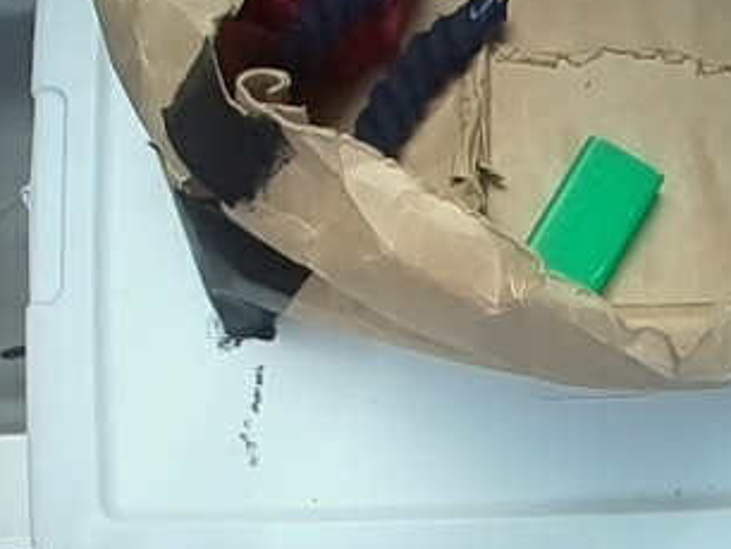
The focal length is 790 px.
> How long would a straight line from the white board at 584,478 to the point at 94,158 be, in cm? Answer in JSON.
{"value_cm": 21.7}
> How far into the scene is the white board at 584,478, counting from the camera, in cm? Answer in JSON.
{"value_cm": 26.2}
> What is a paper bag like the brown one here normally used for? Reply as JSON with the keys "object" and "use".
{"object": "paper bag", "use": "carrying or holding items"}
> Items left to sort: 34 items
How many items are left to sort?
There are 34 items left to sort.
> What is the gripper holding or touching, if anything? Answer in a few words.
No gripper is visible
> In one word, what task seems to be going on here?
Bagging
